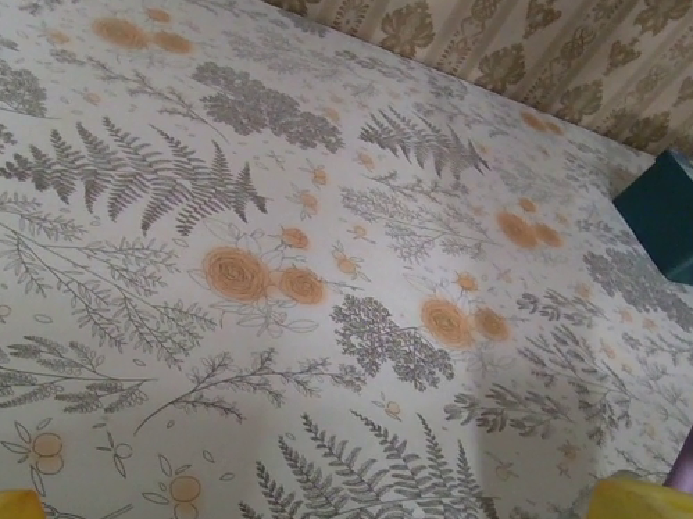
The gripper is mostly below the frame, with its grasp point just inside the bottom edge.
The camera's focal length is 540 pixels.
Please estimate how far the floral table covering lies ahead of the gripper tips along its pointing axis. Give it in m. A rough figure will do. Answer in JSON.
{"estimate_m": 0.22}
